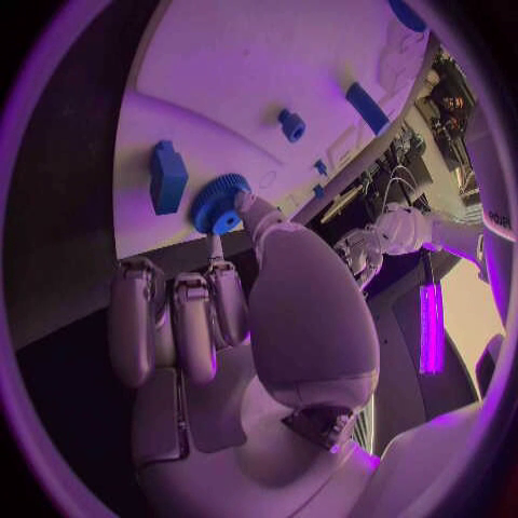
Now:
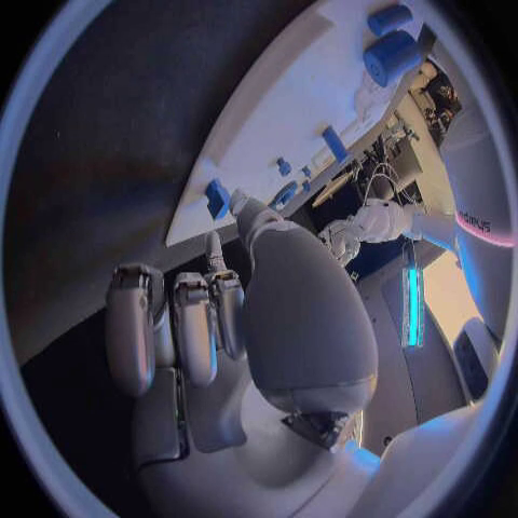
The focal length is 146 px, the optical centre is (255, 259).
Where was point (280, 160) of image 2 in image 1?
[283, 113]
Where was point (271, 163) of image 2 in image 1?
[267, 117]
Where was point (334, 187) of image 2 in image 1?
[342, 202]
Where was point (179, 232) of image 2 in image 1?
[133, 239]
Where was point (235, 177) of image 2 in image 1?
[207, 145]
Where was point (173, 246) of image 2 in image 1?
[134, 259]
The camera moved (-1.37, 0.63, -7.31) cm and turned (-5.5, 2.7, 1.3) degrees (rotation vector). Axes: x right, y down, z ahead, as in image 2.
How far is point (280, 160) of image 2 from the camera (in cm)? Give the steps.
Match in image 1: (283, 113)
Lens distortion: too large to triangulate
Depth: about 13.7 cm
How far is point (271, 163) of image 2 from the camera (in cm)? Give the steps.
Match in image 1: (267, 117)
Lens distortion: too large to triangulate
Depth: about 13.8 cm
